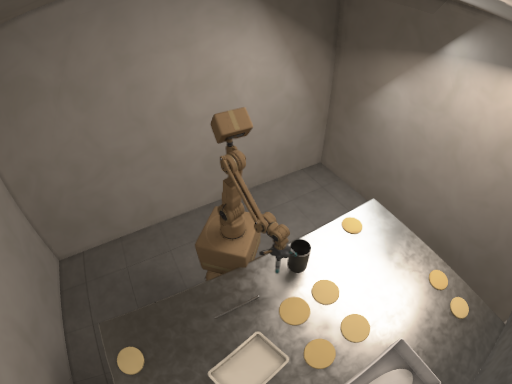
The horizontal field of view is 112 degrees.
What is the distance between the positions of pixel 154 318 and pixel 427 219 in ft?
8.621

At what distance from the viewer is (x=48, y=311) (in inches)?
66.09

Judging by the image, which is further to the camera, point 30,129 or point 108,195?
point 108,195

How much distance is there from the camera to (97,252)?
250.7 cm

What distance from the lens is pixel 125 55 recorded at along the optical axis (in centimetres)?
168.6

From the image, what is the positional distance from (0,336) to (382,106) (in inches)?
147.96

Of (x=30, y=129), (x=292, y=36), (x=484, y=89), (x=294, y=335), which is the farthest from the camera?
(x=292, y=36)

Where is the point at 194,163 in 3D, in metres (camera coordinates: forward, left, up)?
(2.658, 0.636, 0.295)

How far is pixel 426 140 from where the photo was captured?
2087 mm

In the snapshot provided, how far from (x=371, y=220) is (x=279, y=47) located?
1824mm

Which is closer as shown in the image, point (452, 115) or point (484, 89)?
point (484, 89)

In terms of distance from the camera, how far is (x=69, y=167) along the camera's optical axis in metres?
1.938

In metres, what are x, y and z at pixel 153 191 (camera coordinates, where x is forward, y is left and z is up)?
(2.589, 1.065, 0.005)

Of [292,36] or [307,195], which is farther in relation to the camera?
[307,195]

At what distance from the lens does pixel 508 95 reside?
1.216 metres

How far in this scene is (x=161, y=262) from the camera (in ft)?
8.073

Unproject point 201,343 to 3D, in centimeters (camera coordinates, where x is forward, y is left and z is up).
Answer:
(119.2, 28.4, -78.8)

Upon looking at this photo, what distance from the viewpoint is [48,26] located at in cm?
120.5

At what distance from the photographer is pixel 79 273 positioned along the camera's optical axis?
2.283 m

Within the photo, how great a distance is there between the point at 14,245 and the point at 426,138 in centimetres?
382.3

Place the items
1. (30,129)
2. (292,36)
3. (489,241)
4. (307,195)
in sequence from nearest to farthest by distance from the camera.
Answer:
(30,129) < (489,241) < (292,36) < (307,195)

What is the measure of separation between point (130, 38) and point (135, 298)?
7.360ft

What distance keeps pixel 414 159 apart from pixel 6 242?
3.785m
